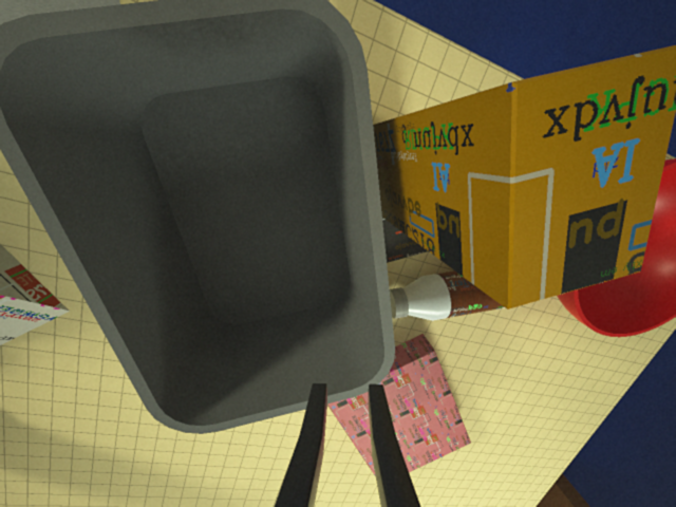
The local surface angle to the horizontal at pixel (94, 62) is 90°.
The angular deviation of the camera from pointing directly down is 22°.
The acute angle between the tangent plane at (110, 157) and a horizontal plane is 90°.
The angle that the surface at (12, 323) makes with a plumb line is 51°.
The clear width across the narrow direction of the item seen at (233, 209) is 6 inches.
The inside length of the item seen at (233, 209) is 8 inches.
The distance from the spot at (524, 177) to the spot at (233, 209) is 9 inches.
